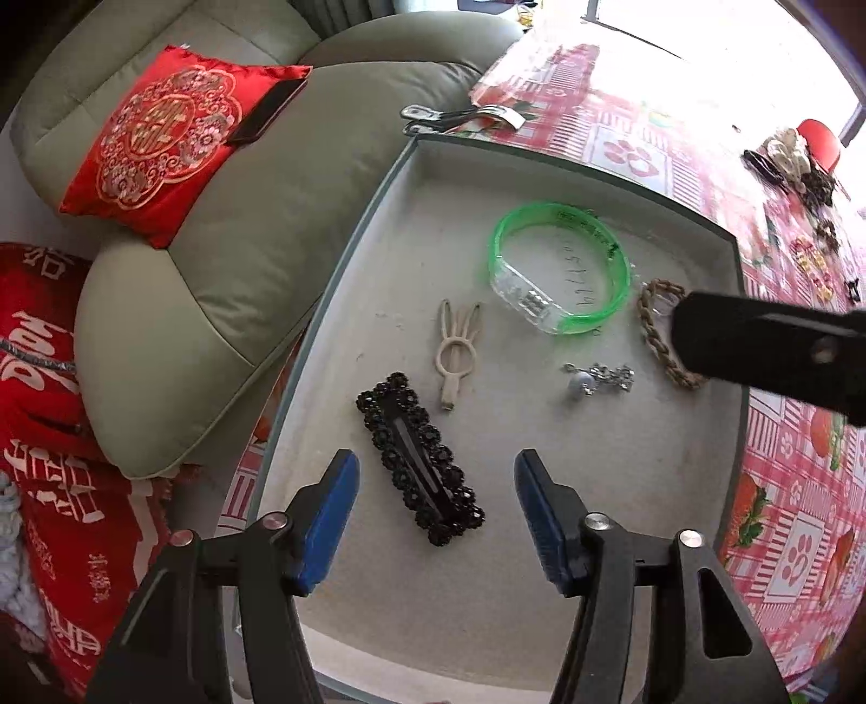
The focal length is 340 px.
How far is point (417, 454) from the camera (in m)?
0.141
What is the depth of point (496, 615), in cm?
12.7
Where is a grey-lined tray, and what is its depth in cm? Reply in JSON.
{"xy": [623, 477], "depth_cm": 13.7}
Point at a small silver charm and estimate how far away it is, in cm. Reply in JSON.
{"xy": [598, 377], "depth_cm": 14.6}
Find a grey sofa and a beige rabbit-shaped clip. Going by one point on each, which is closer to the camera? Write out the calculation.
Grey sofa: at (228, 260), depth ≈ 31.6 cm
Beige rabbit-shaped clip: at (457, 348), depth ≈ 15.7 cm
Compare the depths: 15.7 < 31.6
Closer to the camera: beige rabbit-shaped clip
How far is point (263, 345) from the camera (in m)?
0.336
